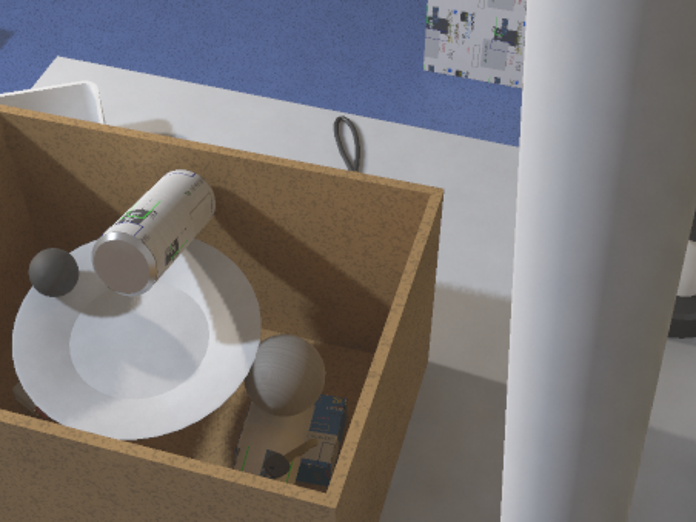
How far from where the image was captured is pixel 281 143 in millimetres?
1227

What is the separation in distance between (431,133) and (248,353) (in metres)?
0.489

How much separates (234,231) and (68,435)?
30.2cm

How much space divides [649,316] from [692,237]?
550mm

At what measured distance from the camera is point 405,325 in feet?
2.617

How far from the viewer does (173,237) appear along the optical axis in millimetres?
819

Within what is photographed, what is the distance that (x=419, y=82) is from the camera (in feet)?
7.972

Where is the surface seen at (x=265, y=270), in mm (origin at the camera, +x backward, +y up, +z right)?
(-971, -8, -75)

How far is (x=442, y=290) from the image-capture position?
107.4cm

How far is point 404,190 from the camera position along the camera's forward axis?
0.853m

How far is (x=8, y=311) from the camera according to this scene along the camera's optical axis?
1007 millimetres

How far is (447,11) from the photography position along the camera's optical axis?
2.328 metres

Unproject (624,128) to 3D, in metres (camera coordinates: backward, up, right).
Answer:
(-0.356, 0.043, 0.090)
